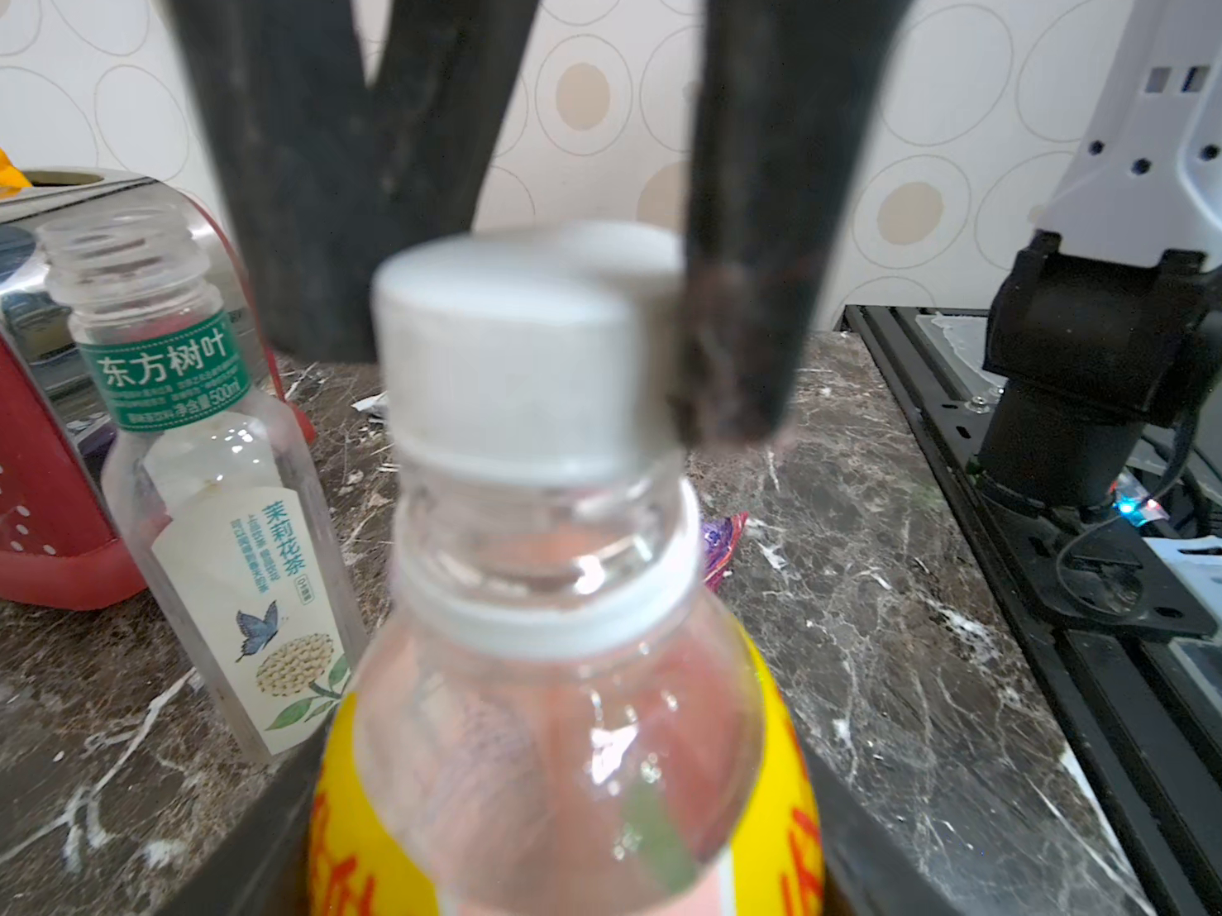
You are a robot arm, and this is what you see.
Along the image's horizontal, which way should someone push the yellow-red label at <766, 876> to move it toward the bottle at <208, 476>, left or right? left
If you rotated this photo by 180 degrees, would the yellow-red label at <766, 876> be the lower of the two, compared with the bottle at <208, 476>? no
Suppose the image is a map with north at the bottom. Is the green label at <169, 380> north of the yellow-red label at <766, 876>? no
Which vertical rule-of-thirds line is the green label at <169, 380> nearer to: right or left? left
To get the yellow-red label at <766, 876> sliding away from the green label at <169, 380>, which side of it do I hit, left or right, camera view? left
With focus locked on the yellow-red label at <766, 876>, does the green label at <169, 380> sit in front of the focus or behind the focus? behind the focus
